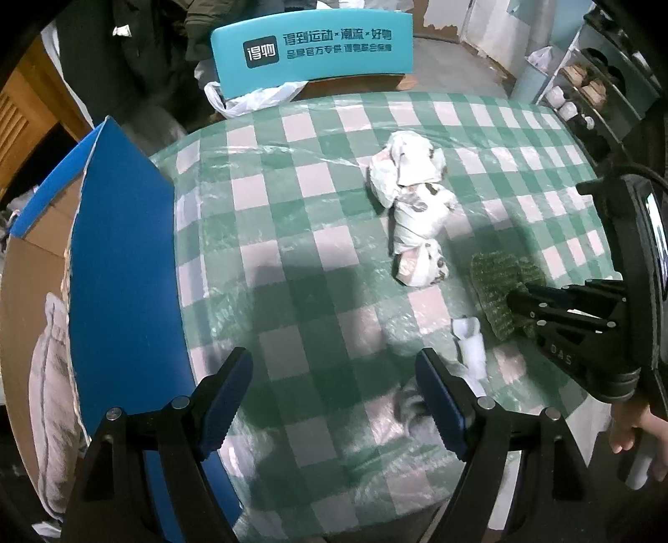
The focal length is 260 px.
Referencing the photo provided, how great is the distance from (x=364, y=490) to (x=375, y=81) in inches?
23.16

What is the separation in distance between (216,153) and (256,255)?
0.398 ft

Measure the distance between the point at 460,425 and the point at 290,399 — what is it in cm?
13.1

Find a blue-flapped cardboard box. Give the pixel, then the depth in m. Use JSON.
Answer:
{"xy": [120, 250], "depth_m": 0.116}

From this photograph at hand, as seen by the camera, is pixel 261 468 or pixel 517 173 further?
pixel 517 173

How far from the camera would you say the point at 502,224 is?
22.1 cm

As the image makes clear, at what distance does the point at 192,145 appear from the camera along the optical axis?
0.702ft

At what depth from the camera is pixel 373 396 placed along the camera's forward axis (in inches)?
6.82

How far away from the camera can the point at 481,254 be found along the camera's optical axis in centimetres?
21.2

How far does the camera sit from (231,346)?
0.560ft

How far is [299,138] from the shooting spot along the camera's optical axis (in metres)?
0.23

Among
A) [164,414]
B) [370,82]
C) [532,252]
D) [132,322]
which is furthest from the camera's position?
[370,82]

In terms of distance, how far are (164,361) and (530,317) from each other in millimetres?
271

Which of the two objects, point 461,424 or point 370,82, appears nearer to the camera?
point 461,424

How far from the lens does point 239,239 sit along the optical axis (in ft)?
0.64

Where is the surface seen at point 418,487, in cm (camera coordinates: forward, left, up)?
(13.9, -6.5, -15.7)

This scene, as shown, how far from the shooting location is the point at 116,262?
4.33 inches

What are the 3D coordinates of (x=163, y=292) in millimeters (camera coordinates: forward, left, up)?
(160, 125, -8)
